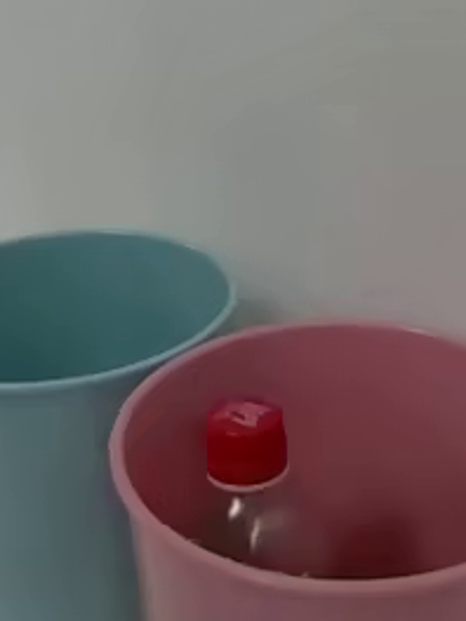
> What's farther from the viewpoint: the spot at pixel column 333, row 182 or the spot at pixel column 142, row 187? Tell me briefly.
The spot at pixel column 142, row 187, I'd say.
> At what distance from the camera does the spot at pixel column 307, row 457 appear? Answer in a sentence.
I'd say 41.3 cm.
> What depth does the camera see the spot at pixel column 438, row 130 at? Tell me briefly.
Roughly 36.9 cm from the viewpoint.
> Give me the depth of the spot at pixel column 196, row 356. Tell me briefly.
Around 38.0 cm.
> Depth reading at the spot at pixel column 278, row 255? Answer in a sentence.
It's about 46.5 cm away.
> Could you estimate how far the spot at pixel column 250, row 255 is from the camera? Tell me briefly.
About 48.0 cm.
